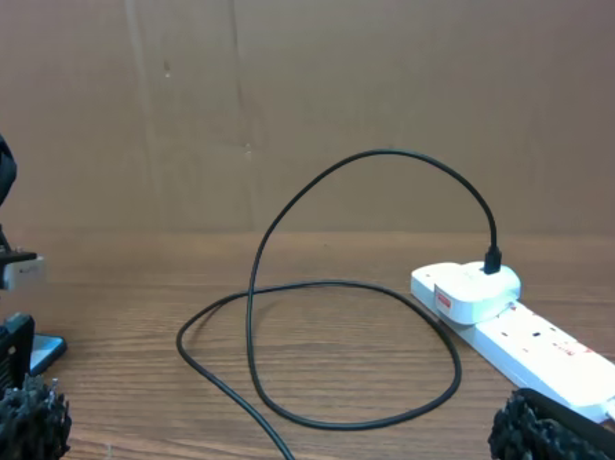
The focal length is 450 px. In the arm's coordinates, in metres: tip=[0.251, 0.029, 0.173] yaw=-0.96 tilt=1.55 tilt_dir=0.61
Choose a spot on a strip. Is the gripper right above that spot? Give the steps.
Strip: at (542, 351)
Where the gripper would land: below the image
Offset right in the image ≈ 0.182 m
Offset up in the image ≈ 0.201 m
Image right, in the arm's axes = (cos(yaw), sin(yaw)) = (cos(-0.96), sin(-0.96)) = (0.574, -0.819)
Image up, in the arm's axes = (-sin(yaw), cos(yaw)) = (0.819, 0.574)
Move = offset right × image right + offset up × image up = 0.182 × (0.574, -0.819) + 0.201 × (0.819, 0.574) = (0.269, -0.034) m
New position = tip + move = (0.251, 0.029) + (0.269, -0.034) = (0.520, -0.005) m
Distance to move = √(0.269² + (-0.034)²) = 0.271 m
Lined up (within 0.02 m)? 0.271 ≥ 0.02, so no
